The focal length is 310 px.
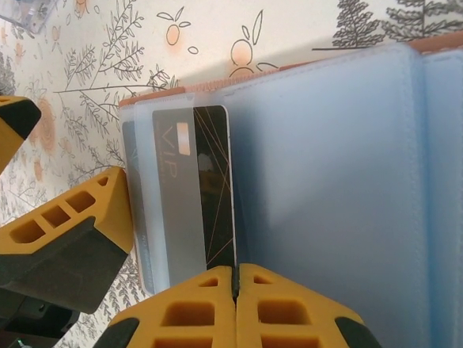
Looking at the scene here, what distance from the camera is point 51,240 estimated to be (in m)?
0.121

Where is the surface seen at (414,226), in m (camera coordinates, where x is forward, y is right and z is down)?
(0.067, 0.040, 0.011)

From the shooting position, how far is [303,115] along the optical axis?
8.0cm

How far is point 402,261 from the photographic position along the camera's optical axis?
71mm

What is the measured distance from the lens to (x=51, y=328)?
0.485 feet

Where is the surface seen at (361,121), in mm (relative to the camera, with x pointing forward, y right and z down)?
(69, 29, -12)

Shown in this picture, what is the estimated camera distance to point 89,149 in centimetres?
20.2

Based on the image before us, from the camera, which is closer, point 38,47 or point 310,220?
point 310,220

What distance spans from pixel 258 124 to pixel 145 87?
0.078 metres

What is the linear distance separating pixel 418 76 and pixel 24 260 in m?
0.135

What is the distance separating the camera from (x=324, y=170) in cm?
7.8

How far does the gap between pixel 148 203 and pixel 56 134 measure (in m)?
0.155

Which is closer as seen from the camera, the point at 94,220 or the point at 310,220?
the point at 310,220

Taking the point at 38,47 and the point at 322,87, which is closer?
the point at 322,87

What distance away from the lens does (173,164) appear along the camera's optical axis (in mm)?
108

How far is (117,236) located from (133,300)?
0.234 ft

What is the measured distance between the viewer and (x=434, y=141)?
0.205 ft
